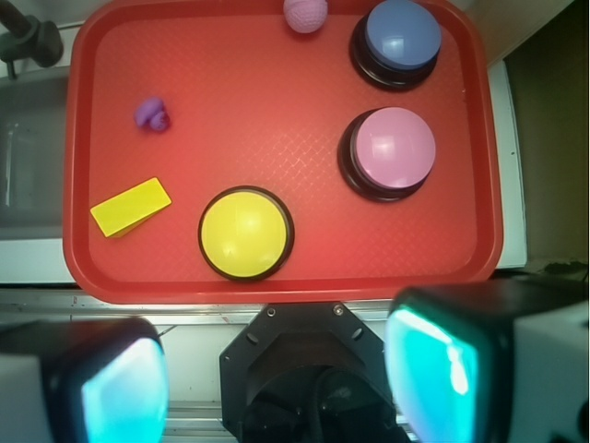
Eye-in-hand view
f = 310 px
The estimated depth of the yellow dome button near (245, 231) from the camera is 25.1 cm.
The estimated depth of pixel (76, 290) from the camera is 28.8 cm.
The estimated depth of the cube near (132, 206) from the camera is 27.3 cm.
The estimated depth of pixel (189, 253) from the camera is 28.9 cm.
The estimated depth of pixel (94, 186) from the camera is 29.4 cm.
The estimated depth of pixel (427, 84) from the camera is 30.8 cm.
